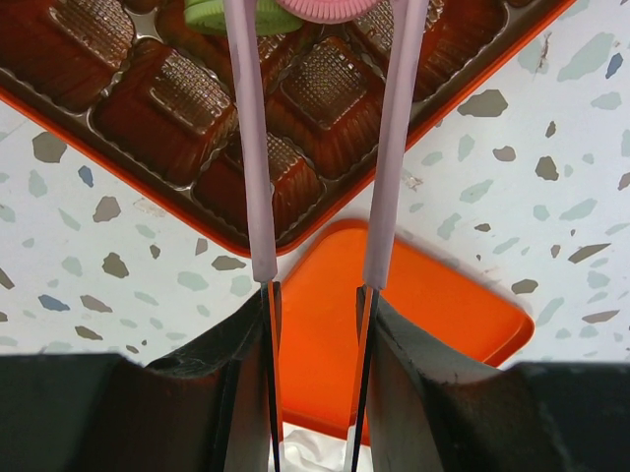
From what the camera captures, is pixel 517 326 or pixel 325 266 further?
pixel 517 326

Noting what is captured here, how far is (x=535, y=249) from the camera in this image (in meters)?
0.252

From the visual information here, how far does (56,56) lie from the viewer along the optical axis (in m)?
0.148

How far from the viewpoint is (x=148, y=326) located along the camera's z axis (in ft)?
0.885

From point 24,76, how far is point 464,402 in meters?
0.163

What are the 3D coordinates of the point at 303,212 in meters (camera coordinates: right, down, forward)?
(-0.008, -0.013, 0.168)

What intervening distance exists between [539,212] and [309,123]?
6.03 inches

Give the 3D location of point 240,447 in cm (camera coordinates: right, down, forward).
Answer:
(-1.5, 3.8, 7.1)

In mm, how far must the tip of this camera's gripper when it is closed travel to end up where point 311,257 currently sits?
85

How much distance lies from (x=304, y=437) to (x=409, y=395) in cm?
31.9

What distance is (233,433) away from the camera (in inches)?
2.55

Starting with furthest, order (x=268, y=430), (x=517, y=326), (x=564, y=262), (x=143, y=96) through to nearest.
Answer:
1. (x=517, y=326)
2. (x=564, y=262)
3. (x=143, y=96)
4. (x=268, y=430)

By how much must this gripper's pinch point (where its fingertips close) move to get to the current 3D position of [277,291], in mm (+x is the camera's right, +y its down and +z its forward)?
(-14, -1, -20)

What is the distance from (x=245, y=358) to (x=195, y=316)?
206 millimetres

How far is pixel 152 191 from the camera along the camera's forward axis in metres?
0.147

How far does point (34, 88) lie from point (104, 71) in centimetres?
4.1

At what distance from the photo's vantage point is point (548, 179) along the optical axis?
222 mm

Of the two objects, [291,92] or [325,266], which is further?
[325,266]

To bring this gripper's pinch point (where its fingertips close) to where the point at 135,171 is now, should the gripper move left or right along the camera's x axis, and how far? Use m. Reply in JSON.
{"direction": "left", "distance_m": 0.069}

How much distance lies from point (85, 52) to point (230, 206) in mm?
88

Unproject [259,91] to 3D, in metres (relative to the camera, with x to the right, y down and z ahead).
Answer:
(-0.017, -0.040, 0.102)

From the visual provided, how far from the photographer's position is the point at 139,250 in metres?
0.232

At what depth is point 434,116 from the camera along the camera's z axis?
0.139 m

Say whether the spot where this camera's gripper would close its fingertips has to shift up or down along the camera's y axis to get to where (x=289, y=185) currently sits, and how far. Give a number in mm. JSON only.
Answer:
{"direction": "up", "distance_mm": 47}

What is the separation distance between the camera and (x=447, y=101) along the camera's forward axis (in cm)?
13.8

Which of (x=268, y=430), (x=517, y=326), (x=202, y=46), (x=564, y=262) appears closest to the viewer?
(x=268, y=430)

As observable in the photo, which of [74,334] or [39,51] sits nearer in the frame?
[39,51]
